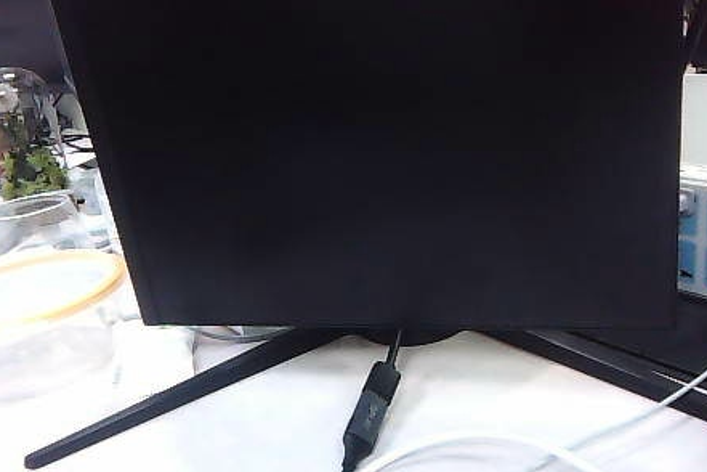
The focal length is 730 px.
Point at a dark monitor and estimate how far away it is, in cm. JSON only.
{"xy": [379, 105], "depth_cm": 41.8}
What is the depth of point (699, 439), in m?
0.41
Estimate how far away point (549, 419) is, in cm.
44.5
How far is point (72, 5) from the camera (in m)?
0.44
